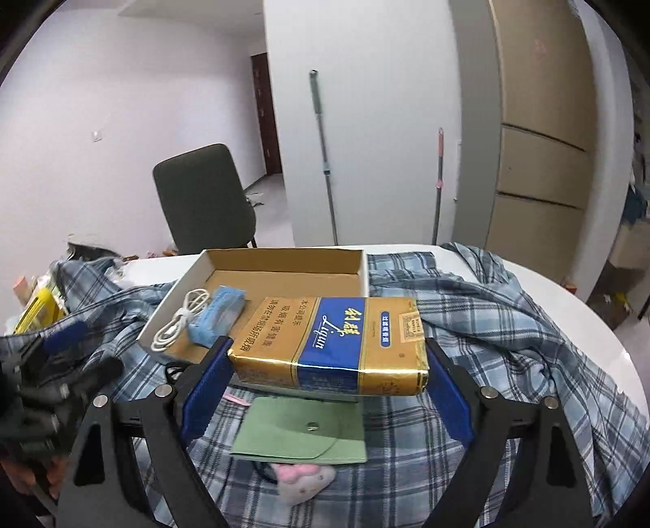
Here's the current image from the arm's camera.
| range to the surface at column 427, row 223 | 132cm |
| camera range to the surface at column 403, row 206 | 128cm |
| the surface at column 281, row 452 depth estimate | 14cm |
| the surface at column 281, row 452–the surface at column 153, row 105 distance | 248cm |
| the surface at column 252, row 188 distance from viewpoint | 351cm |
